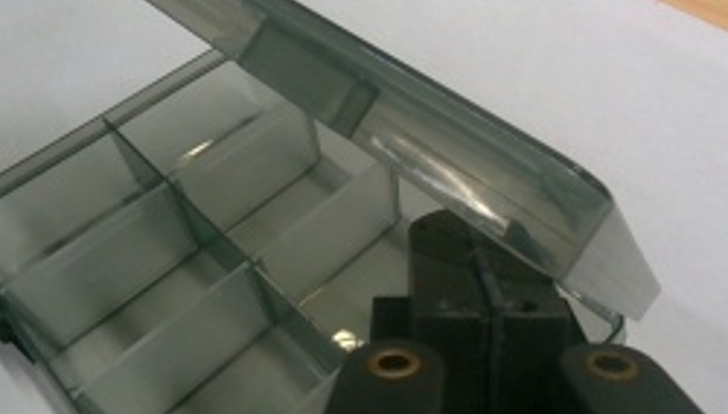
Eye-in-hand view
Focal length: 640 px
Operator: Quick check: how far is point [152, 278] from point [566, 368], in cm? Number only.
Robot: 20.5
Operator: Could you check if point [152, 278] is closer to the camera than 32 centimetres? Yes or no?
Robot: Yes.
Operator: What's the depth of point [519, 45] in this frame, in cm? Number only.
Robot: 32.2
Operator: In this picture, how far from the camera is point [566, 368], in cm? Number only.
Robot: 7.0
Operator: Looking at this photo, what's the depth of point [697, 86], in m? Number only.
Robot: 0.294
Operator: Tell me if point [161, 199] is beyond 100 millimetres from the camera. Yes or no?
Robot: Yes.
